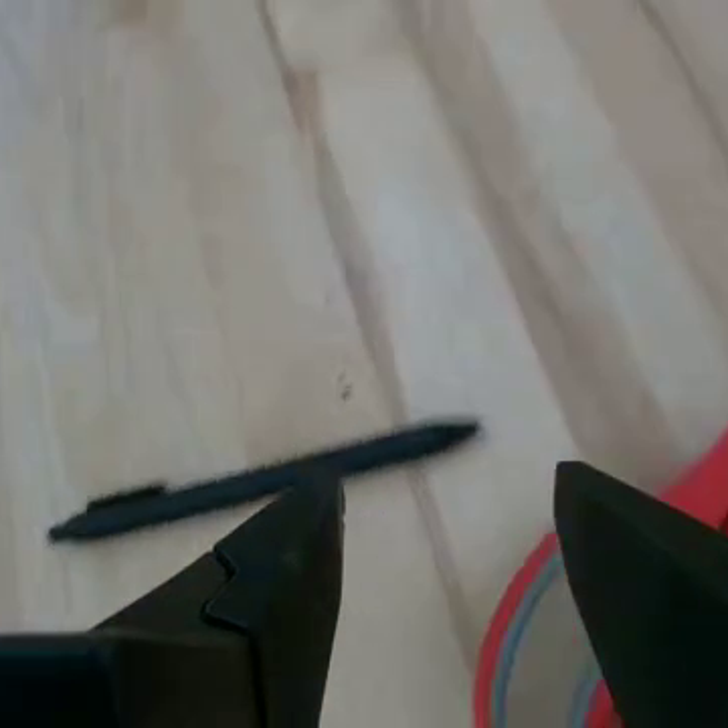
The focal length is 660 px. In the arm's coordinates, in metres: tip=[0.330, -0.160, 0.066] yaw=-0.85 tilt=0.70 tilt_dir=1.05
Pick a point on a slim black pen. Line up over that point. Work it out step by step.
Slim black pen: at (269, 474)
Spot straight below the gripper: (493, 520)
Offset right in the image: about -0.065 m
Offset up in the image: about 0.015 m
Image right, in the arm's axes = (cos(yaw), sin(yaw)) = (cos(-0.85), sin(-0.85)) = (0.660, -0.751)
Image up, in the arm's axes = (-sin(yaw), cos(yaw)) = (0.751, 0.660)
Move = offset right * image right + offset up * image up = -0.065 * (0.660, -0.751) + 0.015 * (0.751, 0.660) = (-0.032, 0.059) m
Goal = tip + move = (0.330, -0.160) + (-0.032, 0.059) = (0.298, -0.101) m
Length of the move = sqrt((-0.032)^2 + 0.059^2) = 0.067 m
Already lined up (within 0.02 m)? 0.067 >= 0.02, so no
